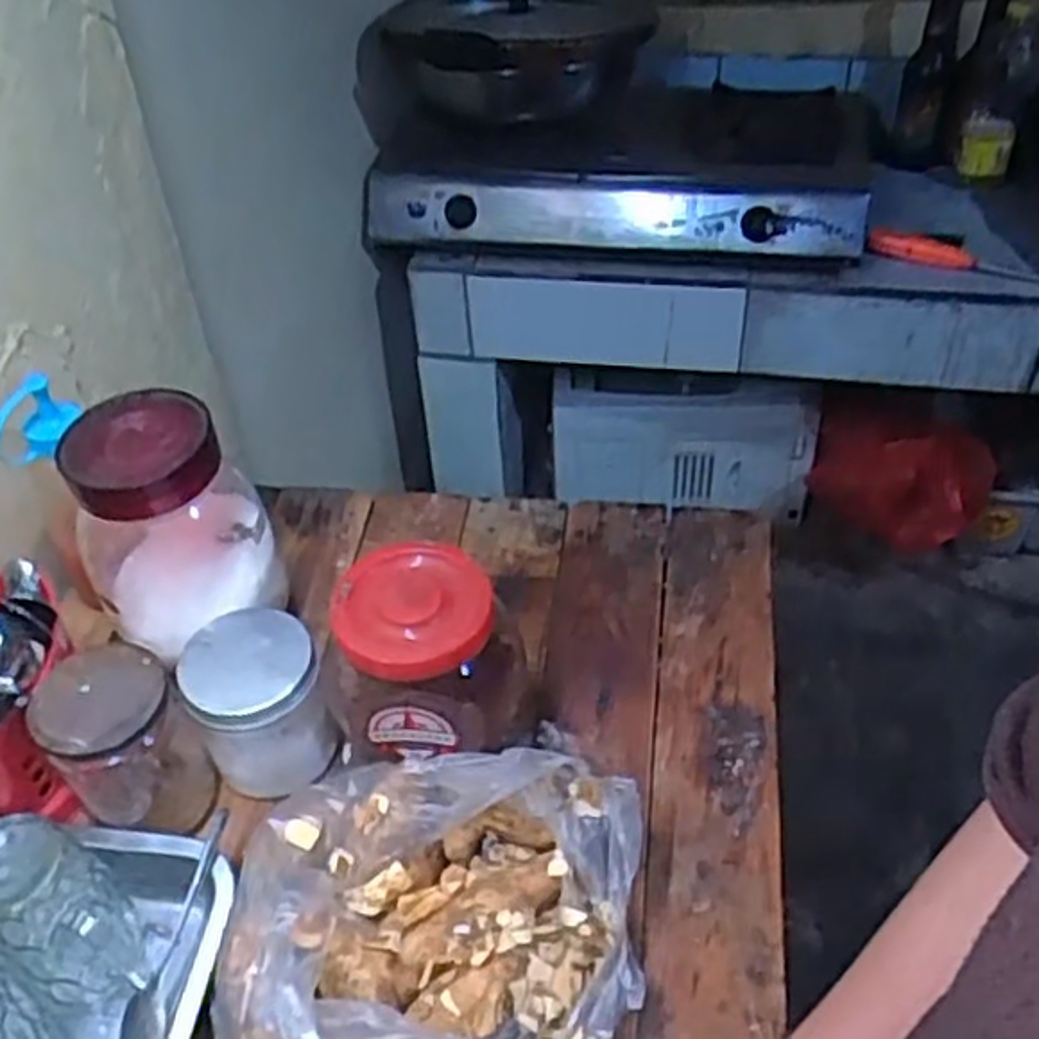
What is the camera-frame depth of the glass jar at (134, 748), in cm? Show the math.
Opposite edges: (82, 649), (177, 834)
Real span across the line of sight ≈ 13.5 cm
Span in the image = sqrt((177 - 82)^2 + (834 - 649)^2) = 208 px
Focal length ≈ 1070 px
Distance = focal length * real span / span in the image = 1070 * 13.5 / 208 = 69.4 cm
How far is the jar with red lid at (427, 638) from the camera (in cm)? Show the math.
Opposite edges: (427, 543), (427, 754)
Real span across the line of sight ≈ 14.2 cm
Span in the image = 754 - 543 = 211 px
Distance = focal length * real span / span in the image = 1070 * 14.2 / 211 = 72.0 cm
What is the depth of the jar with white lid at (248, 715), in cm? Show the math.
Opposite edges: (225, 615), (296, 791)
Real span across the line of sight ≈ 12.9 cm
Span in the image = sqrt((296 - 225)^2 + (791 - 615)^2) = 190 px
Distance = focal length * real span / span in the image = 1070 * 12.9 / 190 = 72.6 cm
